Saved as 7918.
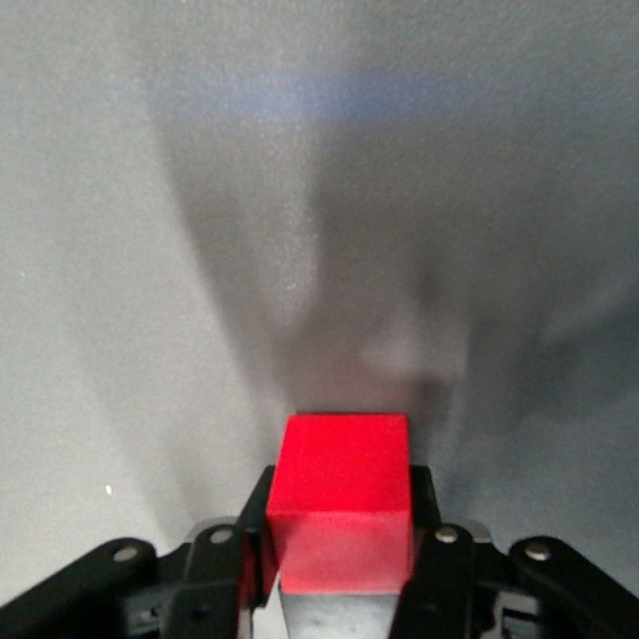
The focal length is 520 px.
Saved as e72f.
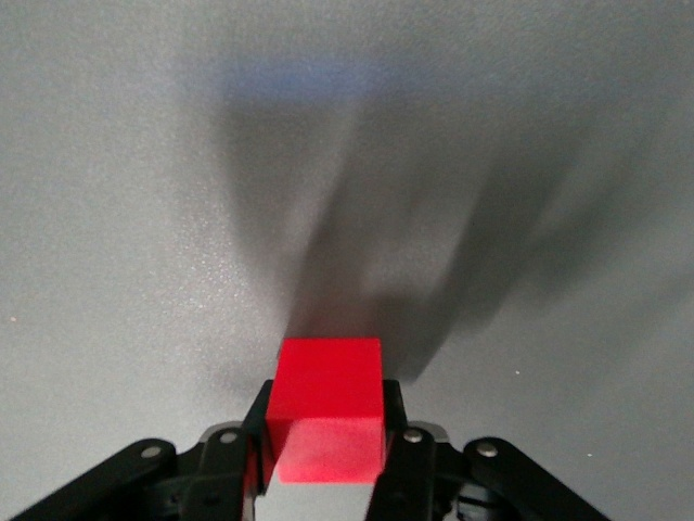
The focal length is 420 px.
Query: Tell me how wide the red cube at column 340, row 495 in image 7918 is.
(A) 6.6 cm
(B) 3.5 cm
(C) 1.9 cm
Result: (B)
